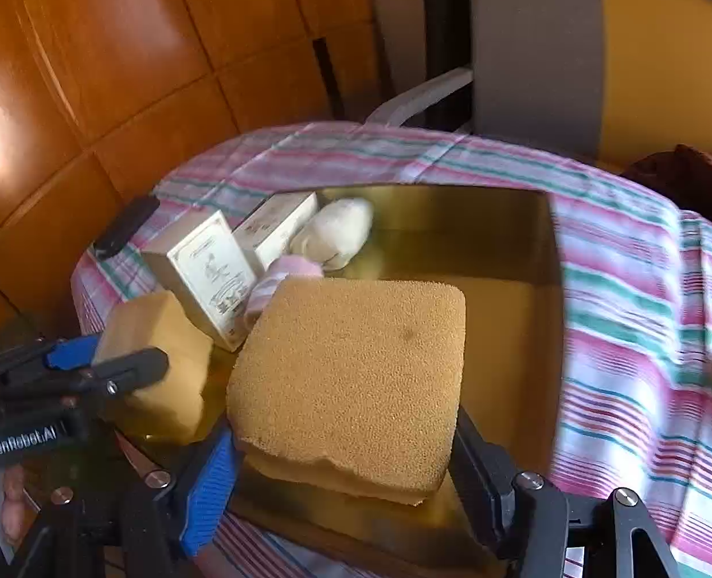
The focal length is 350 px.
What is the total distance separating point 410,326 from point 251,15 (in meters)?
1.062

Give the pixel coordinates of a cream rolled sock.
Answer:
(336, 232)

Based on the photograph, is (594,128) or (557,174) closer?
(557,174)

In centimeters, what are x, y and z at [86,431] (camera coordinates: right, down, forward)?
(-12.2, 6.3, 11.5)

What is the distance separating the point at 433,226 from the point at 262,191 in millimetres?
285

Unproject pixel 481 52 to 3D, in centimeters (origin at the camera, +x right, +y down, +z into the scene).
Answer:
(33.6, -62.8, 73.8)

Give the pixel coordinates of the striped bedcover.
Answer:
(660, 315)

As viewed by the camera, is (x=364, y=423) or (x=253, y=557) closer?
(x=364, y=423)

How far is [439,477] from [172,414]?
15.7 cm

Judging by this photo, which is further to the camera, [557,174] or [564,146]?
[564,146]

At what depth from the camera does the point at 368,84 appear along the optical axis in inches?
44.84

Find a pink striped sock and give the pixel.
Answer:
[282,281]

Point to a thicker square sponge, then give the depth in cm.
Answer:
(351, 378), 10.6 cm

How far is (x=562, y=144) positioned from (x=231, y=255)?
36.98 inches

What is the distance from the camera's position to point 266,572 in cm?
14.3

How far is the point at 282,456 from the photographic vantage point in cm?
9.2

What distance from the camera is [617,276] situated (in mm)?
232

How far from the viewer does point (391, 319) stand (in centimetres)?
12.0

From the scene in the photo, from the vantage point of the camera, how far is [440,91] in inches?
29.10

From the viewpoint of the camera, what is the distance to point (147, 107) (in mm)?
684

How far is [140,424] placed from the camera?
171 mm
